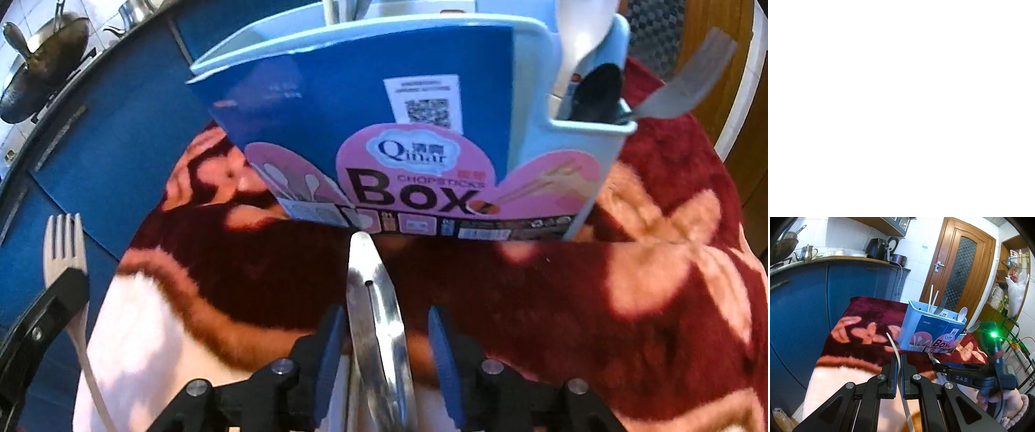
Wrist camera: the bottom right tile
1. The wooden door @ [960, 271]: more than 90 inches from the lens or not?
No
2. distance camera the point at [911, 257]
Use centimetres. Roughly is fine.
Approx. 120 centimetres
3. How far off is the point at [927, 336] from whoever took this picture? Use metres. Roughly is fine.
Approx. 0.22 metres
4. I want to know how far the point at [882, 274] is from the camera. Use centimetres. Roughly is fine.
Approx. 79 centimetres
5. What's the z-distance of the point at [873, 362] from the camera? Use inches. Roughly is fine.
Approx. 8 inches
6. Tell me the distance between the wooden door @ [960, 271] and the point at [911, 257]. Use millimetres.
Approx. 731 millimetres
